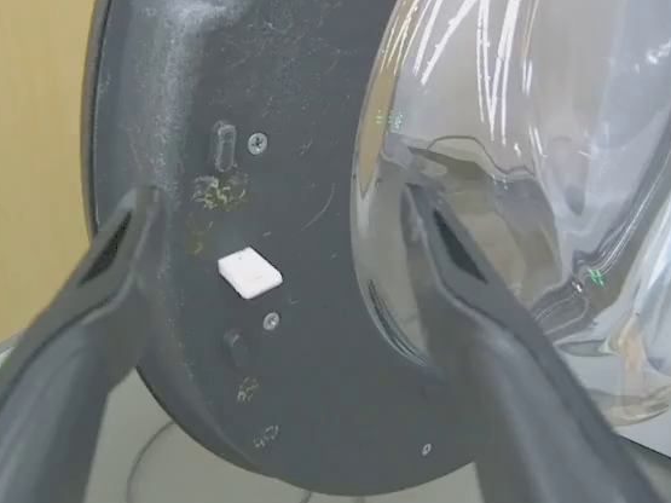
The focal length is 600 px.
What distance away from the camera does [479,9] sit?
0.208 m

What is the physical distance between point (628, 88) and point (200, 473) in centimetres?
64.9

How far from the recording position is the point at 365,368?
0.286 m

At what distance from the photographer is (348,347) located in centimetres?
27.4

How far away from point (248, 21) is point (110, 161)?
0.208 ft

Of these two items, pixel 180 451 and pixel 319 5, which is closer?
pixel 319 5

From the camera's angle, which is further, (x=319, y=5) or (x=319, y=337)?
(x=319, y=337)

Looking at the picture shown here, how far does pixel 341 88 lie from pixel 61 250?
2.274 ft

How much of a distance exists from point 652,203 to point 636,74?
0.180ft

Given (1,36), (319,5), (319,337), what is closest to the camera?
(319,5)

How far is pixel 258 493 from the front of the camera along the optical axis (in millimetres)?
699

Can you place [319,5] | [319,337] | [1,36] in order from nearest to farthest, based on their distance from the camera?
[319,5], [319,337], [1,36]

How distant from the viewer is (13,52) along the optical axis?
639 millimetres

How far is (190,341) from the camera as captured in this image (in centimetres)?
22.1

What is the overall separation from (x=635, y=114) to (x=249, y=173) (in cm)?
15.5

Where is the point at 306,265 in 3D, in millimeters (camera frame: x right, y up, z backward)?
(-12, -5, -237)

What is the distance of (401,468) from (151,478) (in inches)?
18.80

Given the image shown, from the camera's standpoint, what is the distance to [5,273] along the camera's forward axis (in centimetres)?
73.8

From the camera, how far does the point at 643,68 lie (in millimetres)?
229

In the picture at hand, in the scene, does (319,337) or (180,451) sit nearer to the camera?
(319,337)

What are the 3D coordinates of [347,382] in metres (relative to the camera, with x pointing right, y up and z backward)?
(0.005, -0.059, -0.283)

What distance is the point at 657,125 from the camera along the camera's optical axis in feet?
0.785

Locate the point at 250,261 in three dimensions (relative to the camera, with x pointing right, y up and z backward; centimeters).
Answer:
(-3.1, -0.4, -21.8)
